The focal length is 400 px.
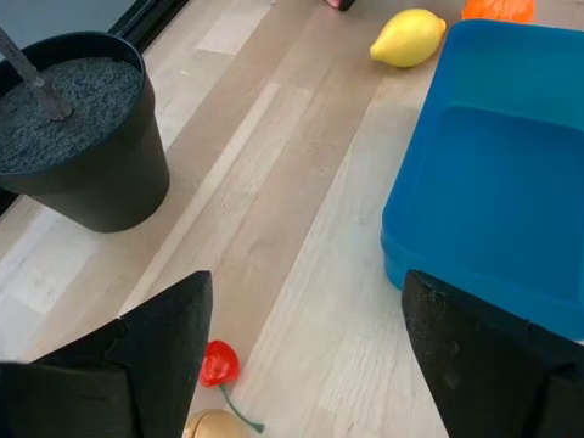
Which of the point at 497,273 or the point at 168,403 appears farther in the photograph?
the point at 497,273

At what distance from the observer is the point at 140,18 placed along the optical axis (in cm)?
40.2

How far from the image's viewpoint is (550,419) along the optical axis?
0.182 feet

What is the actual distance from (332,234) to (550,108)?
18.9 centimetres

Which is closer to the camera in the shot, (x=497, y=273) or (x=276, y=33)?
(x=497, y=273)

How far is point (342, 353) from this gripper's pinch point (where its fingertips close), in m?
0.139

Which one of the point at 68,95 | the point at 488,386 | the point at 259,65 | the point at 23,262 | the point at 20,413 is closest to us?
the point at 20,413

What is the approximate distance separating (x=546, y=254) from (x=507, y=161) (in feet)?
0.247

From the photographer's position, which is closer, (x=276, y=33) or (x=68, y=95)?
(x=68, y=95)

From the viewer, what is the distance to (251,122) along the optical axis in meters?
0.335

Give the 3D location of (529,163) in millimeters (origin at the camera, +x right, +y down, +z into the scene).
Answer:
(168, -39, 292)

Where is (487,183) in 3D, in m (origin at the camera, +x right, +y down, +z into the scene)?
(0.136, -0.025, 0.285)

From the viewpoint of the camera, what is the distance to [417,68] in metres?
0.353

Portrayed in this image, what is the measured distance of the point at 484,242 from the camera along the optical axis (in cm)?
26.2

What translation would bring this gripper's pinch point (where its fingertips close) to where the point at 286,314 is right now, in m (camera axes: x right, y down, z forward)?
(-0.006, 0.039, 0.137)

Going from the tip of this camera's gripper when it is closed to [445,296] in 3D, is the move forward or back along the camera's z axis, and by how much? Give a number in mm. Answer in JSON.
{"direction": "back", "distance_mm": 21}

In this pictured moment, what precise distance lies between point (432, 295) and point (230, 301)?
182 millimetres

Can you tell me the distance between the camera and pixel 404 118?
324 mm

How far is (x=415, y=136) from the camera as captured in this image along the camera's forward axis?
0.777 feet

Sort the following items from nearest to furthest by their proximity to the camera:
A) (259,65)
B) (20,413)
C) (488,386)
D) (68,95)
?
(20,413)
(488,386)
(68,95)
(259,65)

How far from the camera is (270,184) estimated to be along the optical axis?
299mm

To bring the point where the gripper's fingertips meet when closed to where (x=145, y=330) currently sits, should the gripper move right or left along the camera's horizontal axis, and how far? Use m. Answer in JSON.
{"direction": "left", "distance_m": 0.028}

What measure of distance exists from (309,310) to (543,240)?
15.5 centimetres

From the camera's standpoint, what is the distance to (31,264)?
275 millimetres

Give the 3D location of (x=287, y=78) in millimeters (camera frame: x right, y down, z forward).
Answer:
(-5, -128, 360)

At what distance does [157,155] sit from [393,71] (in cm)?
21.9

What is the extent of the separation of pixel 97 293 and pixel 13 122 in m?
0.123
